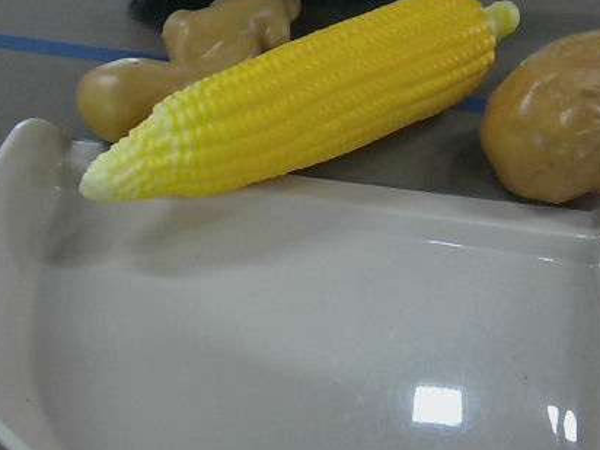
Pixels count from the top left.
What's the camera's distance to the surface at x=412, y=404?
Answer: I'd estimate 9 inches.
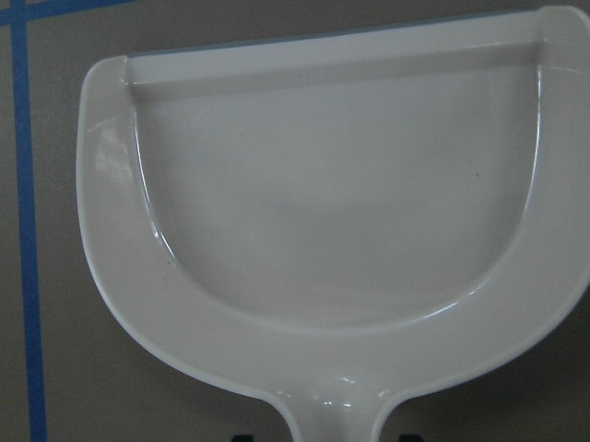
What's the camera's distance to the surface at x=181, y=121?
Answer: I'd estimate 9 inches.
